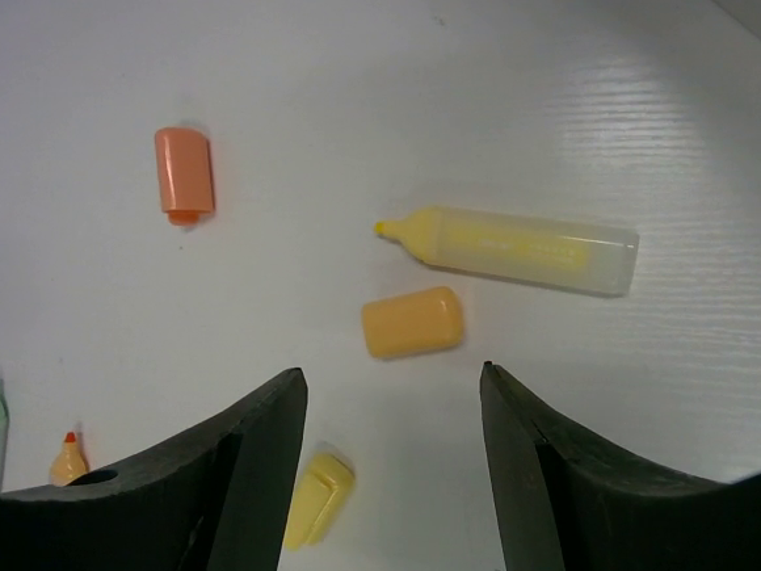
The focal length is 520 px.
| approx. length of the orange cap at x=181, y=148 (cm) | 4.5 |
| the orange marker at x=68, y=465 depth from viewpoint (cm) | 30.3 |
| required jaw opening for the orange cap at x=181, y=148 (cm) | 2.3 |
